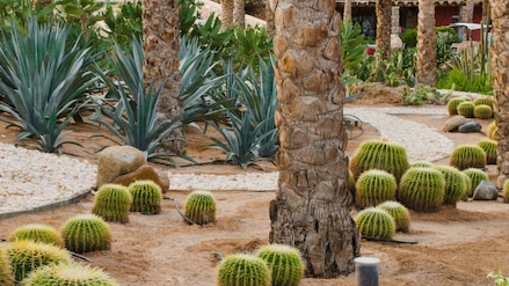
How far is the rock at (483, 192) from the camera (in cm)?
955.5
